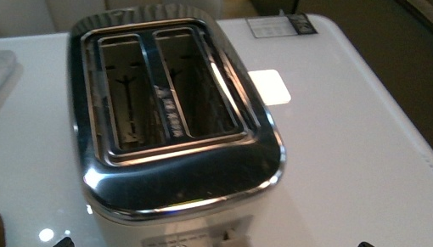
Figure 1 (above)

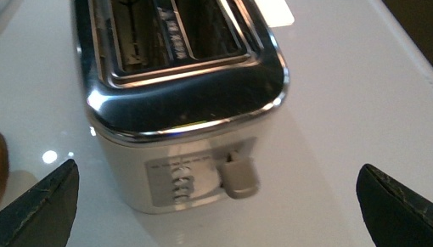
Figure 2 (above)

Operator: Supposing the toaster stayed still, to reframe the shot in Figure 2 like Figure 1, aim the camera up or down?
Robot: up
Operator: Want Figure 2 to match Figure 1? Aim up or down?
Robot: up
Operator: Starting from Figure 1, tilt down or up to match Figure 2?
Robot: down
